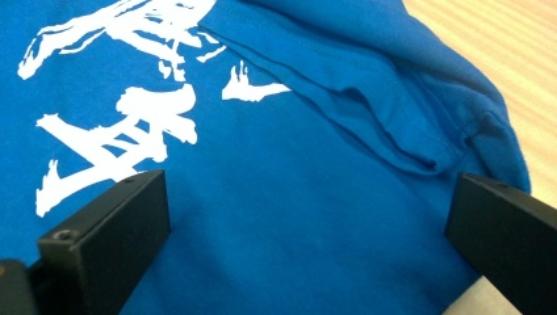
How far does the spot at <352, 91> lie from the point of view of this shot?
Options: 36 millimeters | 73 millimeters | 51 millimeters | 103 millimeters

103 millimeters

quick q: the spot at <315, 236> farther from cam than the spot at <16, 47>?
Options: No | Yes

No

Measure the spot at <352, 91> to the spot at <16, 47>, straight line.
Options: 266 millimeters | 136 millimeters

136 millimeters

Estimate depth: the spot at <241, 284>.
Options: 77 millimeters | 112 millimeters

77 millimeters

